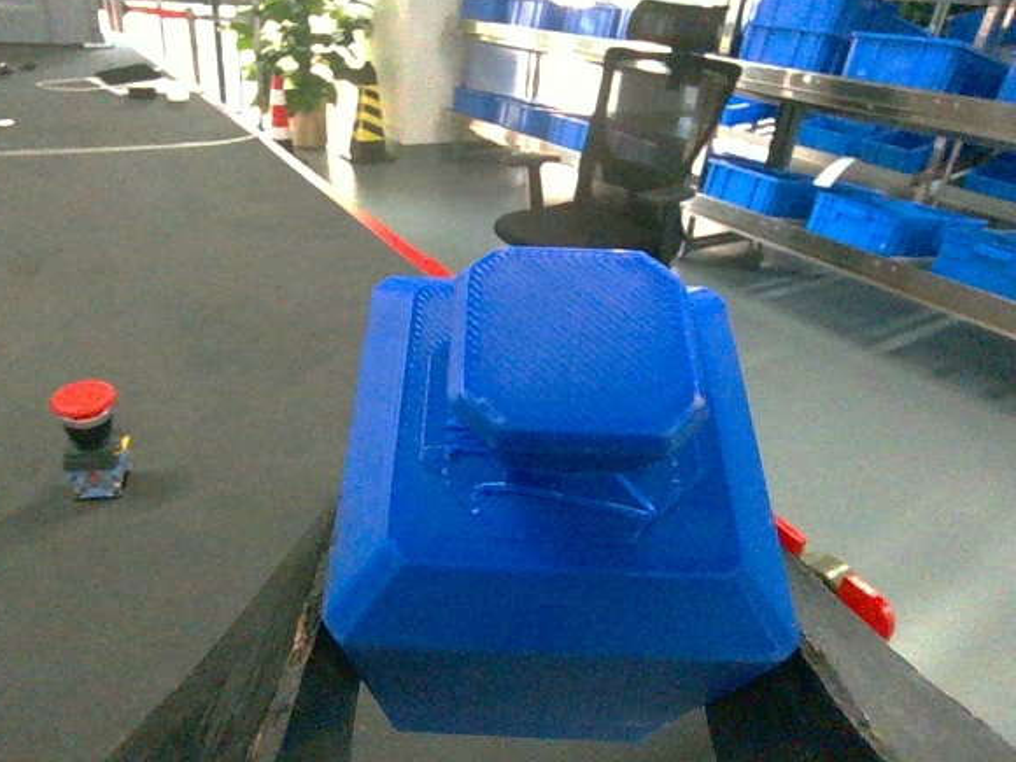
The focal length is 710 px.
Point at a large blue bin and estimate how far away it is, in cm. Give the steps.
Position in the image: (557, 559)
Endpoints: (343, 484), (768, 501)
Span in the image = sqrt((768 - 343)**2 + (501 - 484)**2) = 425 px
True span ~ 4.1 cm
Depth = focal length * true span / span in the image = 710 * 4.1 / 425 = 6.8 cm
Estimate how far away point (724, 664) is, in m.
0.068
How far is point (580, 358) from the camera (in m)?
0.065
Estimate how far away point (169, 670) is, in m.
0.377
